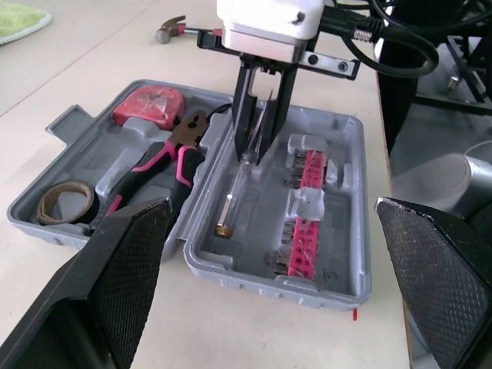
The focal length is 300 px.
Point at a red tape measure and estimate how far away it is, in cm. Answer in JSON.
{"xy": [150, 105], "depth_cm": 29.6}
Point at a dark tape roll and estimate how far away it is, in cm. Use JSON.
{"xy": [64, 201], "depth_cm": 22.7}
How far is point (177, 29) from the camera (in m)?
0.451
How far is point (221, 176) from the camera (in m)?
0.240
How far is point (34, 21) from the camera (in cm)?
44.2
